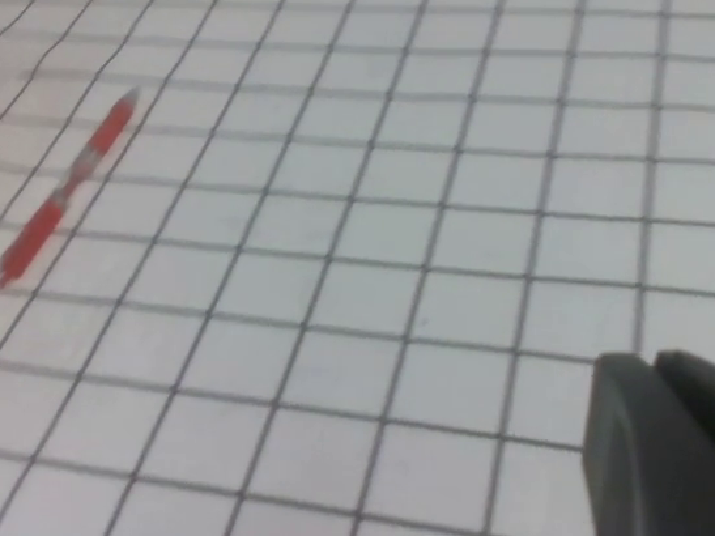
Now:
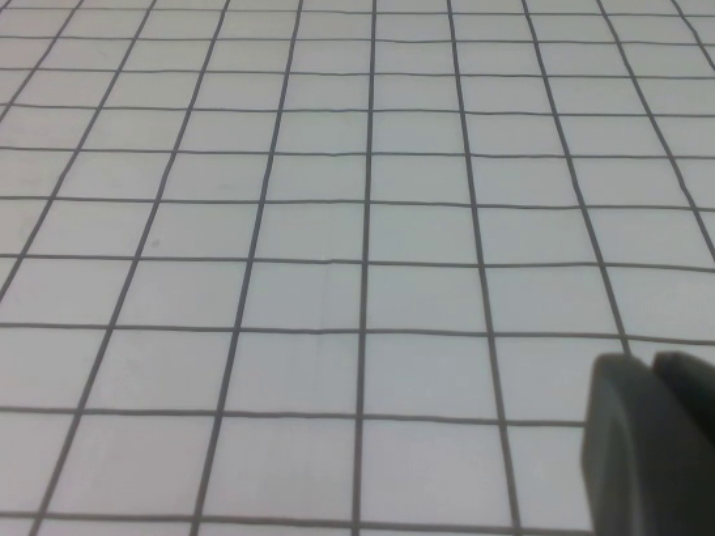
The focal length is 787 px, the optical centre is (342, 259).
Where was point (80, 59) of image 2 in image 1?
[351, 81]
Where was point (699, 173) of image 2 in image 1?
out of view
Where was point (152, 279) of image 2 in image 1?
[420, 366]
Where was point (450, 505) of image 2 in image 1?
out of view
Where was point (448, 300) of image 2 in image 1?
out of view
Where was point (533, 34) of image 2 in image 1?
out of view
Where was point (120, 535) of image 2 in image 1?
out of view
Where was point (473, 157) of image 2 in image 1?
out of view
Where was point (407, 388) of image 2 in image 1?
hidden
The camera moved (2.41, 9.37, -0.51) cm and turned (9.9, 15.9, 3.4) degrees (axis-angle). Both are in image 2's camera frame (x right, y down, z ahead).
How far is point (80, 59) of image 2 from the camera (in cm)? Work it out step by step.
Match in image 1: (351, 81)
Lens distortion: small
With the camera's turn undone = (351, 81) rotated by (-9.9, -15.9, -3.4) degrees = (123, 223)
Disparity in y = 223 − 59 = 164 px
Pixels from centre = 223 − 259 = -36 px
Depth = (focal length × move down − pixels from centre × move ahead) / disparity = (787 × 9.37 − (-36) × (-0.51)) / 164 = (7374.19 − 18.36) / 164 = 7355.83 / 164 = 44.9 cm
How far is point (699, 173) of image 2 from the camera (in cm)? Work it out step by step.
Match in image 1: out of view, so can't triangulate
Estimated depth ≈ 36.2 cm
